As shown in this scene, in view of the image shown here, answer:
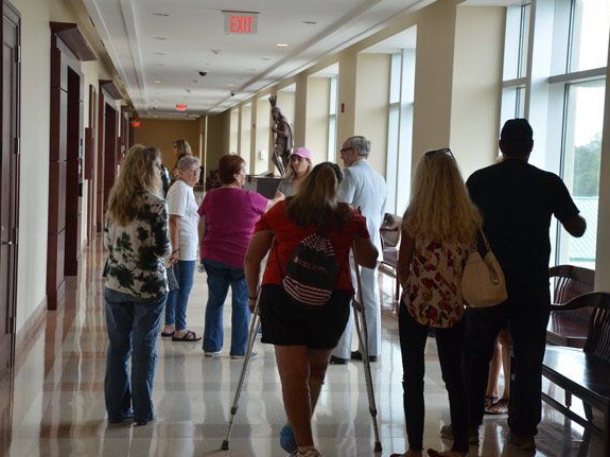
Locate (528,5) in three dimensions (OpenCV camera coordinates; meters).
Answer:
(2.15, -2.14, 8.42)

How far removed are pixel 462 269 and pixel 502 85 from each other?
517 cm

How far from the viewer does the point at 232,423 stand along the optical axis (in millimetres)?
4645

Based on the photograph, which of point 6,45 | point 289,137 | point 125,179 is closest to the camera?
point 125,179

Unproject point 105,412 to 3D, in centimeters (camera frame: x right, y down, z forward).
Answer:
(-115, 106, 501)

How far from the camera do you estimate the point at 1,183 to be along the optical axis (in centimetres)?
529

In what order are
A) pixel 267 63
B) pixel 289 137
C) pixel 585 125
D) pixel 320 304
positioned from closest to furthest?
pixel 320 304 < pixel 585 125 < pixel 289 137 < pixel 267 63

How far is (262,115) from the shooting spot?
2363 centimetres

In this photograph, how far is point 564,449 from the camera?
4.65 m

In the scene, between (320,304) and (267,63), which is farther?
(267,63)

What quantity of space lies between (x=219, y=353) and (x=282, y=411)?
1.50m

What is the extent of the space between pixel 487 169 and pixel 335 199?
914mm

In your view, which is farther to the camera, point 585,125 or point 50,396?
point 585,125

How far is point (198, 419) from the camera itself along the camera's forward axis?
16.3 feet

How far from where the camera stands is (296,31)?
11.4 meters

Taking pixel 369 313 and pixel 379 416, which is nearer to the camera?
pixel 379 416

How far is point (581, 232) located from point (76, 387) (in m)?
3.25

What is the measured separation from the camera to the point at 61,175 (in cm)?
892

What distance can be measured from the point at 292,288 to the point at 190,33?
29.0 feet

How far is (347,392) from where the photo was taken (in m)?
5.69

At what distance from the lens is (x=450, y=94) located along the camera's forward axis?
8850 mm

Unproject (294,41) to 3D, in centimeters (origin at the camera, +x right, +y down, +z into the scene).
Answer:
(-15, -268, 1253)

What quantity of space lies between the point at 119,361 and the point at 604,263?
289cm
